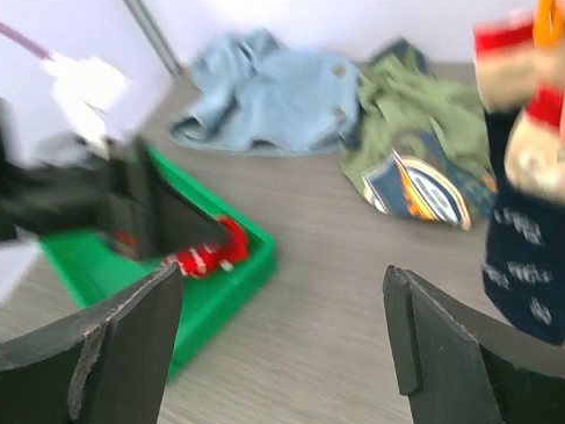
Operator: Camera distance of the navy socks located at <545, 260>? Round it.
Robot: I'd estimate 0.29 meters.
Operator: In this picture, the navy socks located at <545, 260> is left of the gripper or right?
Robot: Right, that's it.
